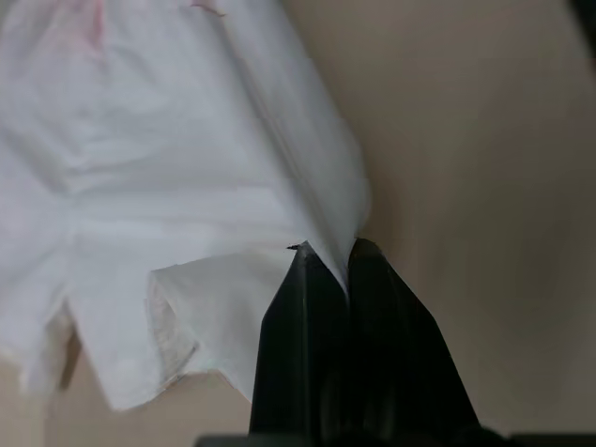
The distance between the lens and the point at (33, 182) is 265 mm.
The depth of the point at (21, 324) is 264 mm.
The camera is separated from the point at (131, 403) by 217 mm.
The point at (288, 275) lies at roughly 71 mm from the camera.
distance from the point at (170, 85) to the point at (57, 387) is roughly 227 mm
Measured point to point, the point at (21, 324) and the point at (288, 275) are 286 mm apart.
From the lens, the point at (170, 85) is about 201 mm away.
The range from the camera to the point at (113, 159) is 226 mm.
